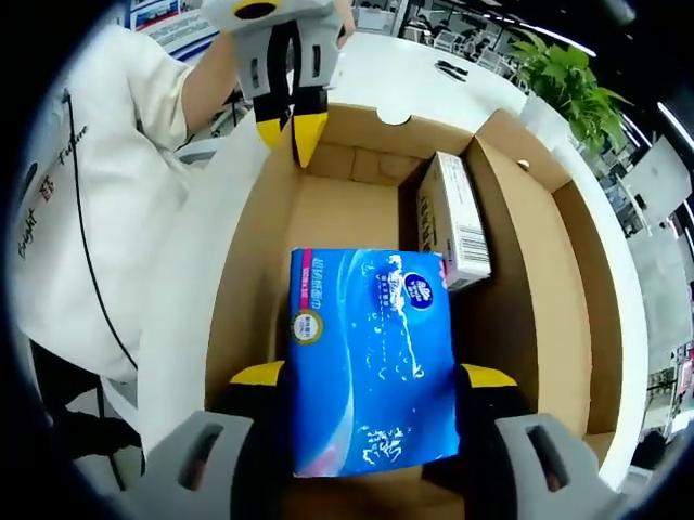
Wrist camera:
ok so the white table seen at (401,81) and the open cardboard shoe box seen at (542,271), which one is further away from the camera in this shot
white table
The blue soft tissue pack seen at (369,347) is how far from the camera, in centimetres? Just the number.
11.0
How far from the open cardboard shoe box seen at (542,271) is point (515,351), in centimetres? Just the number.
5.7
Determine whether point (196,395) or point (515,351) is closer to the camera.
point (515,351)
